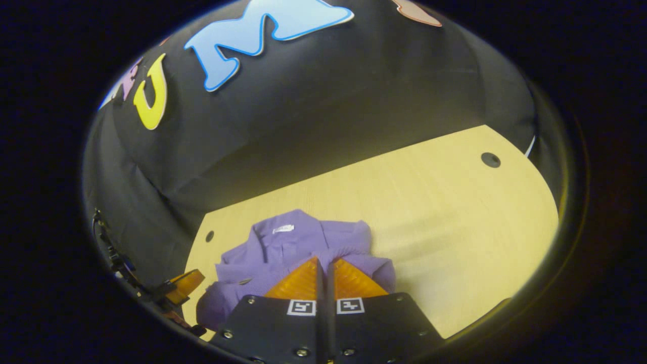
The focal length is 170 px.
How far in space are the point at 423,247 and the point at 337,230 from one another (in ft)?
0.494

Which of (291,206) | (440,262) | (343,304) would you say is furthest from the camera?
(291,206)

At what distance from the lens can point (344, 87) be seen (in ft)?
0.858

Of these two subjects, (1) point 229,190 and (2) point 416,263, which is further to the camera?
(1) point 229,190

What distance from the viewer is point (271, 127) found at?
327 mm

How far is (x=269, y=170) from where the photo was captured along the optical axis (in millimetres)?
428

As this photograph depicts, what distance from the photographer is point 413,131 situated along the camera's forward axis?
1.115 ft

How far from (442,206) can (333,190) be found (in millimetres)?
241

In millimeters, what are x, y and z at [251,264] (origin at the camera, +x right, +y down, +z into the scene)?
(-157, 193, 289)

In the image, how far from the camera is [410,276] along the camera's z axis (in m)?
0.176

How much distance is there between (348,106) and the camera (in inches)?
11.62

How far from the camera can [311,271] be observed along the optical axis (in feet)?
0.359

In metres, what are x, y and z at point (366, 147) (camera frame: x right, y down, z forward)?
(0.104, -0.108, 0.379)

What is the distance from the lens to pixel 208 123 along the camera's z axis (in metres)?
0.307

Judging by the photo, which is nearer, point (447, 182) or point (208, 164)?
point (447, 182)

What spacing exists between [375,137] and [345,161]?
10.4 centimetres

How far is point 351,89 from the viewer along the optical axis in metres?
0.265

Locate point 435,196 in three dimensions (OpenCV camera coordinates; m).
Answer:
(0.205, 0.022, 0.251)

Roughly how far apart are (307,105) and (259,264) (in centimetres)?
38.3

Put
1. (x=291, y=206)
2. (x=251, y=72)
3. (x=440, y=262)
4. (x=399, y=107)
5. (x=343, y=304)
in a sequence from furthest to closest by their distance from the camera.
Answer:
(x=291, y=206) > (x=399, y=107) > (x=251, y=72) > (x=440, y=262) > (x=343, y=304)

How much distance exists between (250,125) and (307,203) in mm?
249

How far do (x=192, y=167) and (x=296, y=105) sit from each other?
0.432 meters

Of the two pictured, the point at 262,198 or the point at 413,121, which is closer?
the point at 413,121
